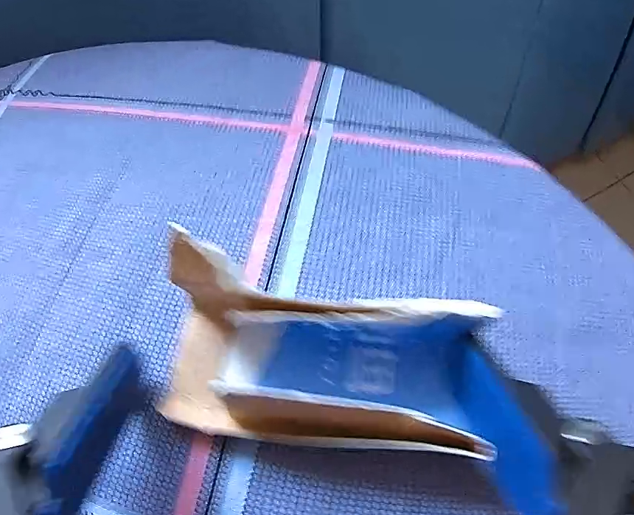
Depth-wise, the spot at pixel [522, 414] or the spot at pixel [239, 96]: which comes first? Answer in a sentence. In the depth comparison of the spot at pixel [522, 414] and the spot at pixel [239, 96], the closer one is the spot at pixel [522, 414].
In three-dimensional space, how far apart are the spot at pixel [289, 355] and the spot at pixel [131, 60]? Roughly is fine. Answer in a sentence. Going straight from the spot at pixel [289, 355] to the spot at pixel [131, 60] covers 18 centimeters.
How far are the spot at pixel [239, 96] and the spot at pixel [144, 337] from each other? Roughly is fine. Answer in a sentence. distance from the spot at pixel [239, 96] to the spot at pixel [144, 337] is roughly 11 centimeters
